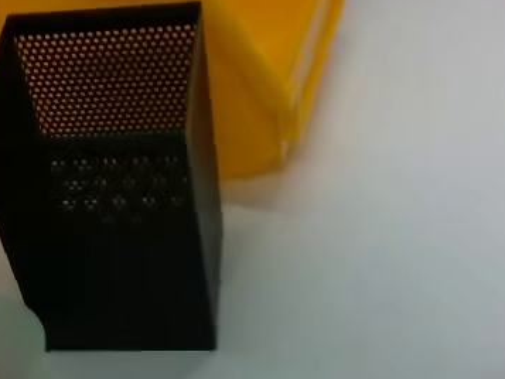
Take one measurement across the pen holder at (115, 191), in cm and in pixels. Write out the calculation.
True size ≈ 12.9 cm
Edge pixels: (80, 9), (105, 349)
Size in the image = √((105 - 80)² + (349 - 9)²) = 341 px
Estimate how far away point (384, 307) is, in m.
0.339
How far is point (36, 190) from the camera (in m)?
0.281
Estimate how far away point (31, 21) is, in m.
0.313
